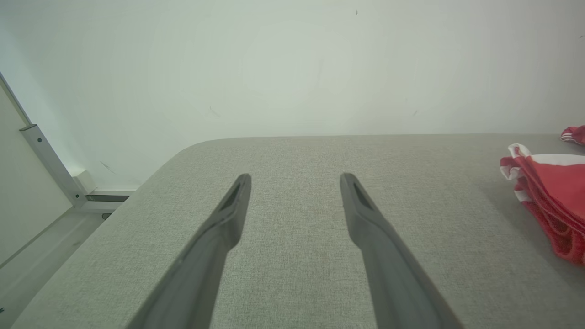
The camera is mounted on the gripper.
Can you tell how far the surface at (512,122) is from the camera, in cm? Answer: 62.0 cm, roughly.
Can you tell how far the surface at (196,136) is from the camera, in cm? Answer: 72.2 cm, roughly.
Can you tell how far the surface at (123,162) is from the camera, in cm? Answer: 79.8 cm, roughly.
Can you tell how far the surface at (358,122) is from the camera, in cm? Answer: 65.9 cm, roughly.
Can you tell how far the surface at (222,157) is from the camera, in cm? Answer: 44.5 cm, roughly.
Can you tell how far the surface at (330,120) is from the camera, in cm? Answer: 66.3 cm, roughly.
